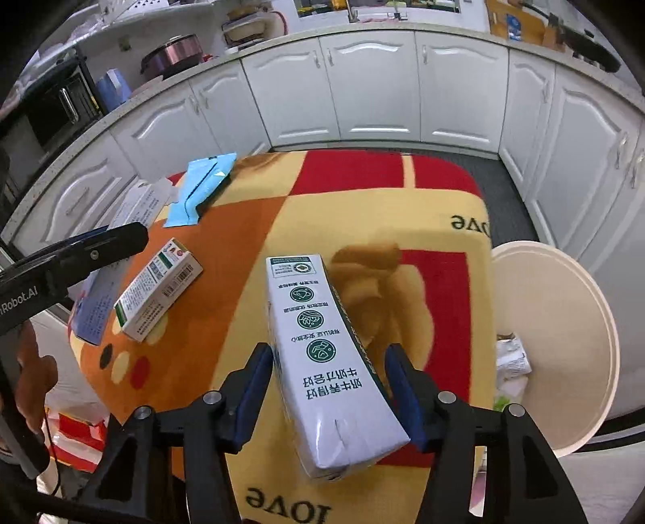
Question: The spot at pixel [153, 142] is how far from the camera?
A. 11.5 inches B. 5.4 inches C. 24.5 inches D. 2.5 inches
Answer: C

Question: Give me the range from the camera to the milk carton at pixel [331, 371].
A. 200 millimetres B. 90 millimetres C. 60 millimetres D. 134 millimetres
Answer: B

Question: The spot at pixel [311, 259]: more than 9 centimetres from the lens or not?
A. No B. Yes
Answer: B

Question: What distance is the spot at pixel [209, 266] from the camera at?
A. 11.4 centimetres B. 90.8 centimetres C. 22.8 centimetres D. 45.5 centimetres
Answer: C

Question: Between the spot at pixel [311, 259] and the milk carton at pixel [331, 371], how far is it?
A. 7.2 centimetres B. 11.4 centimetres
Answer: A

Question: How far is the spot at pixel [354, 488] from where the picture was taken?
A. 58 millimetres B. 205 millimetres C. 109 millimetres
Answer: C

